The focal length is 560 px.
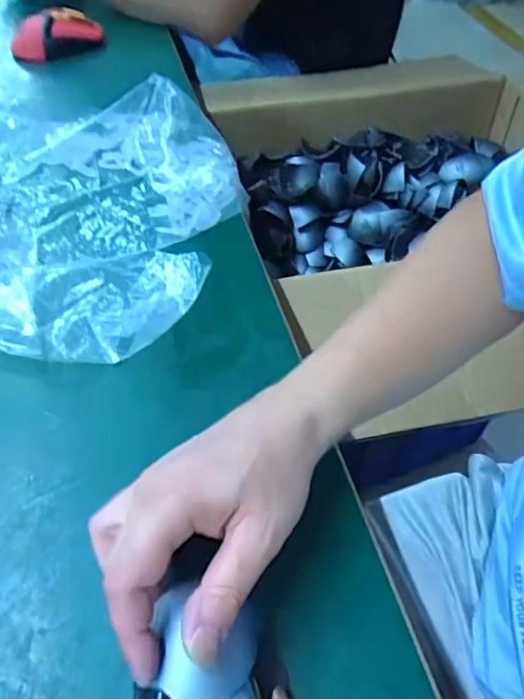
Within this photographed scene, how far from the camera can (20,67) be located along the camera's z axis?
798 millimetres

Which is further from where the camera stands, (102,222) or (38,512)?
(102,222)

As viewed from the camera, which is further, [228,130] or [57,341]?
[228,130]

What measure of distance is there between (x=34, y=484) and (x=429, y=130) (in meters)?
0.79

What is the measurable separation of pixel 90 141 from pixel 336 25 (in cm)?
62.1

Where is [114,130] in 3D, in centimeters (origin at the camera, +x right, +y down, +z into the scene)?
(-16.9, -25.0, 65.0)

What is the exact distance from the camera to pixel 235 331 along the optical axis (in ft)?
1.46

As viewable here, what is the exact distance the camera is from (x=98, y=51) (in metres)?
0.83

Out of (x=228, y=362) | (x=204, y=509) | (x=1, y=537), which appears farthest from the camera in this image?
(x=228, y=362)

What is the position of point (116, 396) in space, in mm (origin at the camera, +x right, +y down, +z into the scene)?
(-103, 33, 397)

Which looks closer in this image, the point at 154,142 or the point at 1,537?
the point at 1,537

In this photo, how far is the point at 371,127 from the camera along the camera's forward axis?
0.85 meters

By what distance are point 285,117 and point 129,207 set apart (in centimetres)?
40.1

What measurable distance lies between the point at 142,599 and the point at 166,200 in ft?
1.30

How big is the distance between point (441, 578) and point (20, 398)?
33.9cm

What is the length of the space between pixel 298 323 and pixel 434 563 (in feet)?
0.84

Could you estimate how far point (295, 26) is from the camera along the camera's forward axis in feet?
3.19

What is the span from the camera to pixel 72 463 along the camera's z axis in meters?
0.37

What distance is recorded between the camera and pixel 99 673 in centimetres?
29.0

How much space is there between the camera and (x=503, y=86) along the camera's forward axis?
83.6 centimetres

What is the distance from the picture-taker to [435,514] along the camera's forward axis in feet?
1.52

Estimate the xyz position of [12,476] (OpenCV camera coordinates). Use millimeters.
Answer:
(-163, 83, 364)

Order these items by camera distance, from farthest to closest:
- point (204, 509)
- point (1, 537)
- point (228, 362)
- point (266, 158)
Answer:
point (266, 158)
point (228, 362)
point (1, 537)
point (204, 509)
